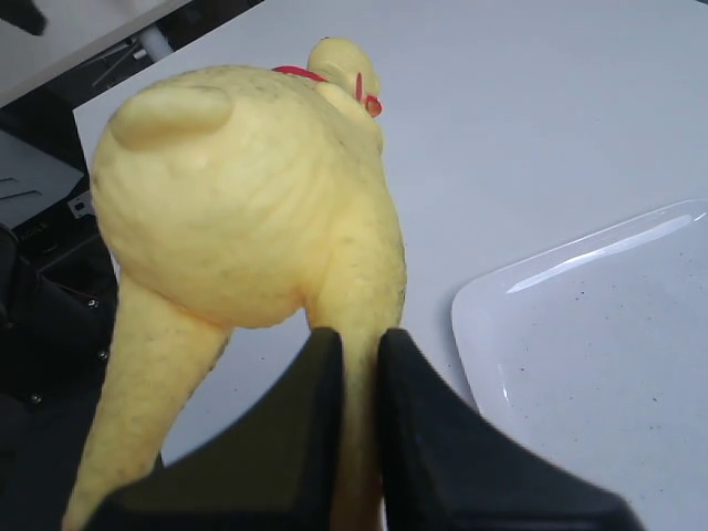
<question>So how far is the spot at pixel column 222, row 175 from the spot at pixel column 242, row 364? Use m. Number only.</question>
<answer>0.402</answer>
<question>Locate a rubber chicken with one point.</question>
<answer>column 245, row 199</answer>
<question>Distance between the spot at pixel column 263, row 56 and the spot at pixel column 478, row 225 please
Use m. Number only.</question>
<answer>0.475</answer>
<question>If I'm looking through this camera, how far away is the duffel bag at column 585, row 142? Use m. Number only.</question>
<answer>No duffel bag in this image.</answer>
